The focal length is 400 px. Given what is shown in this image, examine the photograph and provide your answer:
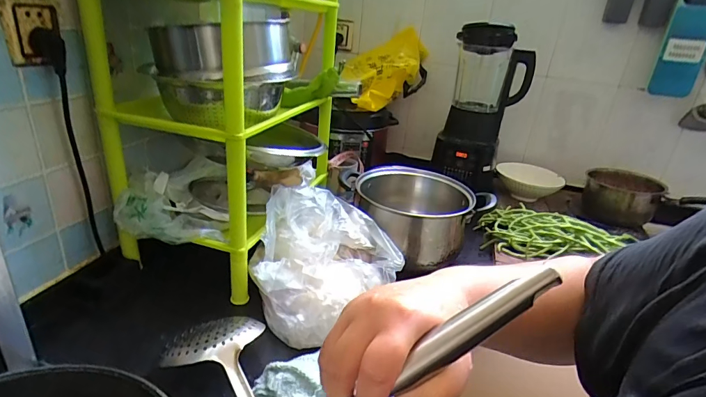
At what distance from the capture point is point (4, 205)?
21.94 inches

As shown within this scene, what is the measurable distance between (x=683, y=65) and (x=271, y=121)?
1086mm

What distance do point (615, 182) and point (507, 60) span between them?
1.489ft

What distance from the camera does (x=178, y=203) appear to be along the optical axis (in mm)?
721

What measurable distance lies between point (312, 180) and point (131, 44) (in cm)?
44.9

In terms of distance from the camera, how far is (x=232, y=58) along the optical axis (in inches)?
21.31

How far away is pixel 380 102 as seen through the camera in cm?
117.7

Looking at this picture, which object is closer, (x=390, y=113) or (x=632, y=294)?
(x=632, y=294)

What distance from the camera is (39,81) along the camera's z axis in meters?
0.566

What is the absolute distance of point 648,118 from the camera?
1.162 metres

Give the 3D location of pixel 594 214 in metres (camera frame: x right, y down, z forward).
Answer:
(0.643, 0.043, 1.061)

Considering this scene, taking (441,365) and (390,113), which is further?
(390,113)

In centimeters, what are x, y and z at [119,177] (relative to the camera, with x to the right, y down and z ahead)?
(-40.9, -3.7, 69.9)

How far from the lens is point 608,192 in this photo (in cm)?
103.6

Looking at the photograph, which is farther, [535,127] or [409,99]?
[409,99]

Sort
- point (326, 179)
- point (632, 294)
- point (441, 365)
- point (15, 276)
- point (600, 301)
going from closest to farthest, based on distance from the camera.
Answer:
1. point (441, 365)
2. point (632, 294)
3. point (600, 301)
4. point (15, 276)
5. point (326, 179)

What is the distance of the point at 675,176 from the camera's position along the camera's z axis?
1.218 metres

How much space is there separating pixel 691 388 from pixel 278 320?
0.531 meters

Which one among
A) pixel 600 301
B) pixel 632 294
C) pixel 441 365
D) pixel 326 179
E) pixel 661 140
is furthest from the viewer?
pixel 661 140

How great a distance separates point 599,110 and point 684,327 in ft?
3.973

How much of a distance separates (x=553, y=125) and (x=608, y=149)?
21.5 centimetres

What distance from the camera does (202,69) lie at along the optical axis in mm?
632

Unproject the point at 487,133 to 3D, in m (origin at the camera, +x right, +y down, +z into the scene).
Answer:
(0.384, -0.187, 1.144)
